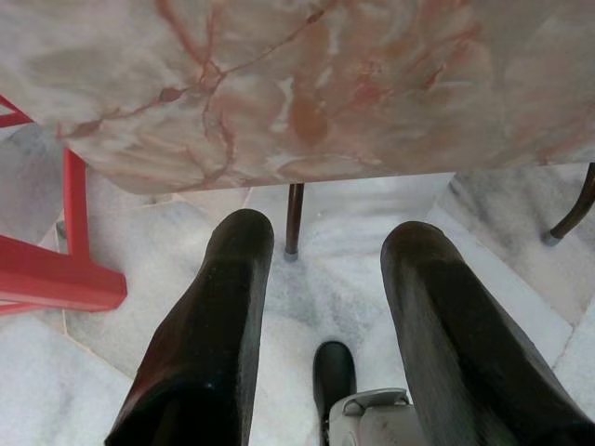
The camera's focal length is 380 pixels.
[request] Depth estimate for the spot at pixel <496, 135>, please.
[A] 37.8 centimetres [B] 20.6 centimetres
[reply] A
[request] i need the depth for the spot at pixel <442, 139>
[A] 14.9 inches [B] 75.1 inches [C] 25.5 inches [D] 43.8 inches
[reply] A
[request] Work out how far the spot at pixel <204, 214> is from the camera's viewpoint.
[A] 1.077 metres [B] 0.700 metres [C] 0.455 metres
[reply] B
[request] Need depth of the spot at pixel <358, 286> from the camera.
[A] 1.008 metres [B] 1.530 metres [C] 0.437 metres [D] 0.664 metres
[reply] D
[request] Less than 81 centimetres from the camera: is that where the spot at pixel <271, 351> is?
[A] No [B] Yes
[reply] B
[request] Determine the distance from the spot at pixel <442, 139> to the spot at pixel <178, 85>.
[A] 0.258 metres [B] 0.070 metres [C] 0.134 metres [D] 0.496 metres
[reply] A
